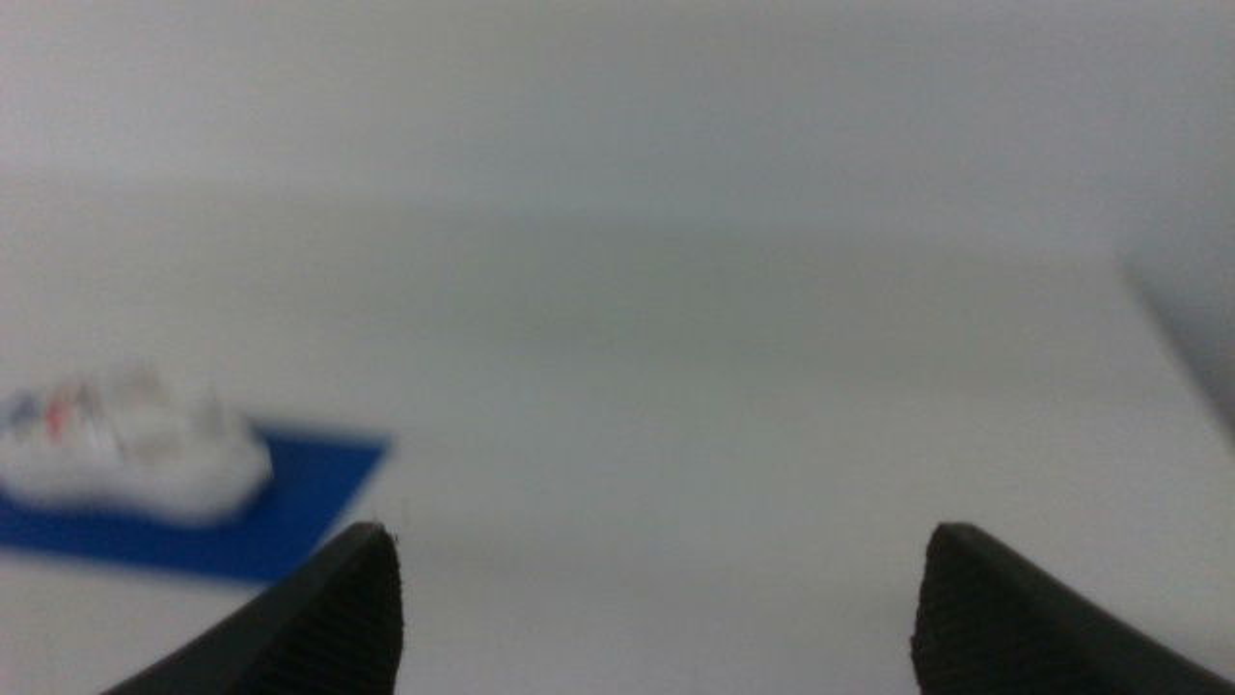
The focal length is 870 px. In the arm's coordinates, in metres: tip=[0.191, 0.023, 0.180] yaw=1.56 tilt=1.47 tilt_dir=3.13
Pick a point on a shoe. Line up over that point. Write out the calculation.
Shoe: pixel (126, 460)
Where the gripper would land: below the picture
Error right in the picture ≈ -0.215 m
Error up in the picture ≈ 0.212 m
Picture right, in the arm's axes = (cos(yaw), sin(yaw)) = (cos(1.56), sin(1.56)) = (0.011, 1.000)
Picture up, in the arm's axes = (-sin(yaw), cos(yaw)) = (-1.000, 0.011)
Move = error right × picture right + error up × picture up = -0.215 × (0.011, 1.000) + 0.212 × (-1.000, 0.011) = (-0.214, -0.213) m
Target = tip + move = (0.191, 0.023) + (-0.214, -0.213) = (-0.023, -0.190) m
Distance to move = √((-0.214)² + (-0.213)²) = 0.302 m
Already lined up (within 0.02 m)? 0.302 ≥ 0.02, so no
